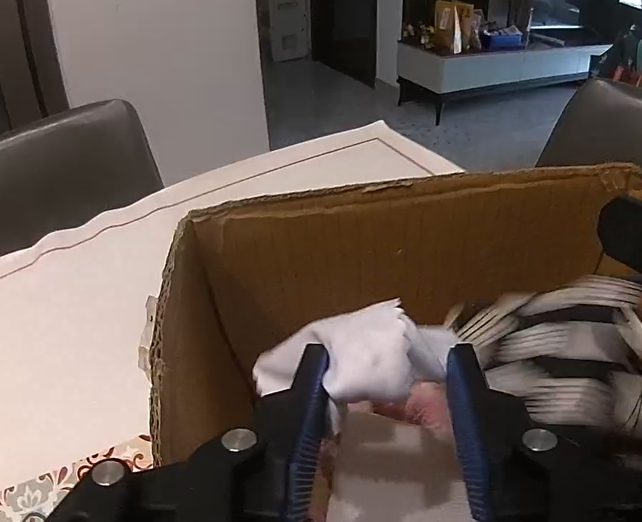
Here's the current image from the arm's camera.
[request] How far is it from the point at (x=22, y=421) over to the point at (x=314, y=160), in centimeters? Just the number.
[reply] 41.1
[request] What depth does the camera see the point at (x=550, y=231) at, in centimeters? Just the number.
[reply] 20.9
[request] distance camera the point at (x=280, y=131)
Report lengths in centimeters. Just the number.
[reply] 229.2
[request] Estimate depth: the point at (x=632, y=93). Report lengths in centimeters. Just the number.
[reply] 36.1
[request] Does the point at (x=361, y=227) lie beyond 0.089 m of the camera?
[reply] Yes.
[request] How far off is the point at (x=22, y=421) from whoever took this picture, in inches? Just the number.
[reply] 10.6
